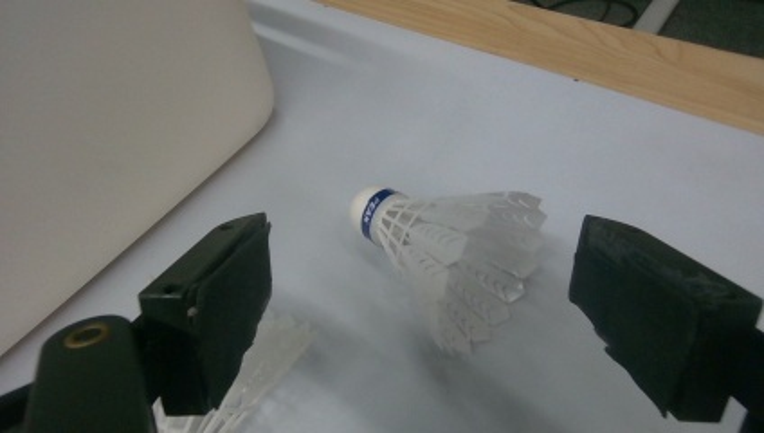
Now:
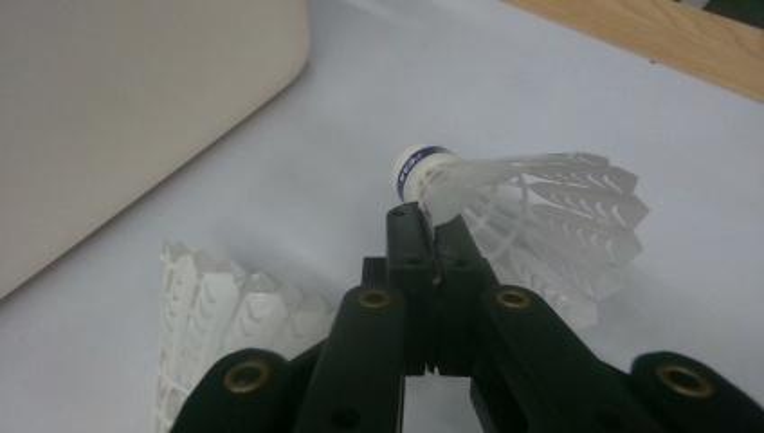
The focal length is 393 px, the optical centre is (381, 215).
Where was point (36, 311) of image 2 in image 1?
hidden
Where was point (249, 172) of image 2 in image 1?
[227, 213]
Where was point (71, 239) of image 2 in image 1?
[76, 285]
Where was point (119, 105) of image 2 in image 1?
[109, 169]
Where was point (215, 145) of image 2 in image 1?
[197, 192]
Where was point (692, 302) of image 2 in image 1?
hidden
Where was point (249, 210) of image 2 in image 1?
hidden
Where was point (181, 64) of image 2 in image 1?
[158, 130]
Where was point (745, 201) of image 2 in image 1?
[657, 195]
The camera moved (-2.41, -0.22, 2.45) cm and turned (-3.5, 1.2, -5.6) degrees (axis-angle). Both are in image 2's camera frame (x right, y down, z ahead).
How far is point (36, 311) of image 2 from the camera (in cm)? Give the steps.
Same point in image 1: hidden, so can't triangulate
Depth ≈ 15.3 cm
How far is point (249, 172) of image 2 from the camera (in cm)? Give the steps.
Same point in image 1: (227, 213)
Lens distortion: small
Without the rotation = (227, 213) rotated by (3.5, -1.2, 5.6) degrees = (219, 173)
Parallax in x = 219 − 249 = -30 px
Pixels from centre = 219 − 381 = -162 px
Depth = (focal length × move right − pixels from centre × move ahead) / parallax = (393 × (-2.41) − (-162) × 2.45) / (-30) = (-947.13 − (-396.9)) / (-30) = -550.23 / (-30) = 18.3 cm
